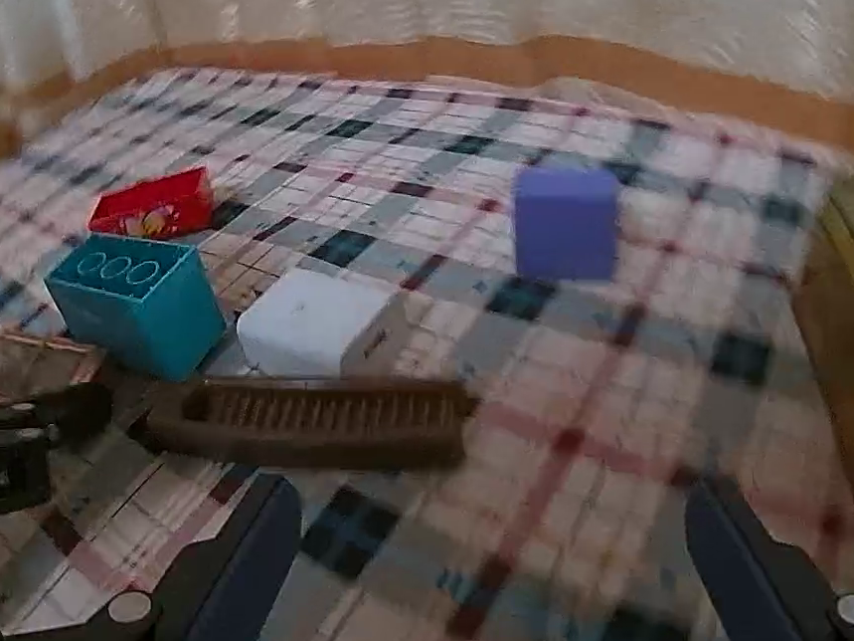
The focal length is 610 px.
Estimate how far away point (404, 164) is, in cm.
31.2
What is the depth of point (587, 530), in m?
0.156
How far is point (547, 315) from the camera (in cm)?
22.1
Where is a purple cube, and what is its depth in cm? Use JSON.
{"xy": [563, 211], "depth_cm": 21.6}
